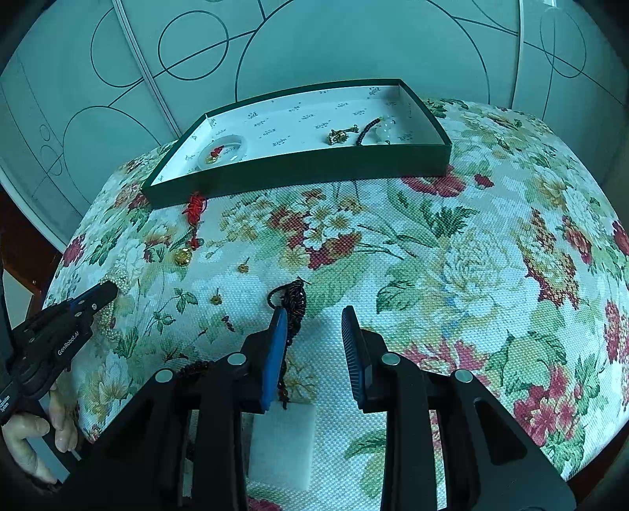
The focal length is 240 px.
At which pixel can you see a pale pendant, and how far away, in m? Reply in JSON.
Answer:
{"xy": [383, 130], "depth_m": 0.234}

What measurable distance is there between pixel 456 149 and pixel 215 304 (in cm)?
27.8

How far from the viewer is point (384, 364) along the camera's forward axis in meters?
0.075

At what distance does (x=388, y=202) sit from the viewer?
0.188 meters

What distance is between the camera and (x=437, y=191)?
0.610ft

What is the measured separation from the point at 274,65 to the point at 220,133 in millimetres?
155

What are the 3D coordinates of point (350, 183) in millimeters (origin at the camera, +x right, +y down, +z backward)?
(31, -63, -209)

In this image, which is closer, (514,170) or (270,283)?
(270,283)

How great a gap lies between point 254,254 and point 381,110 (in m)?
0.267

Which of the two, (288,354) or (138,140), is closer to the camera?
(288,354)

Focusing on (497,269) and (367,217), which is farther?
(367,217)

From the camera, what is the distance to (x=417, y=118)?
0.240 meters

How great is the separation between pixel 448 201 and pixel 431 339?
11.8 centimetres

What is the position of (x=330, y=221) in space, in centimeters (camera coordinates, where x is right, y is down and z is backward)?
(1.2, -2.5, -18.8)

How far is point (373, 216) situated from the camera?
183 mm

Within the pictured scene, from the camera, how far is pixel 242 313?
155 mm

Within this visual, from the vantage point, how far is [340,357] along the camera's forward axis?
0.422 feet

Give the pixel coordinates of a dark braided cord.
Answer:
(294, 298)

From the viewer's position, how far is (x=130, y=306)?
0.583 feet
